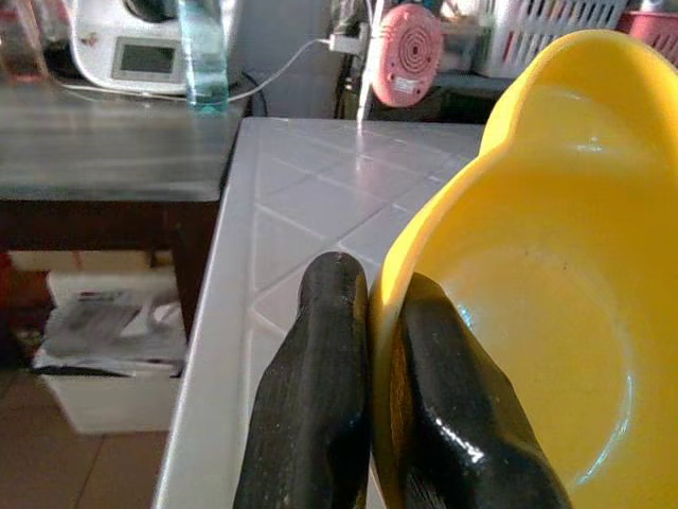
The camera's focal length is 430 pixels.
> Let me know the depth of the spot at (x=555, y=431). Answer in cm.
About 12.8 centimetres
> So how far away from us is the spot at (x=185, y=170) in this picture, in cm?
About 49.0 centimetres
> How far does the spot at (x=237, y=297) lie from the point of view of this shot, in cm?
About 28.5 centimetres
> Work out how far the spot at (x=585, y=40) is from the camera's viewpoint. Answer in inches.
About 4.0 inches
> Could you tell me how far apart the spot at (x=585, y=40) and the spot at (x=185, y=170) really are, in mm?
About 455 millimetres
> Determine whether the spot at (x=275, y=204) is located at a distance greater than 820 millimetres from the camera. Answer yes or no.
No
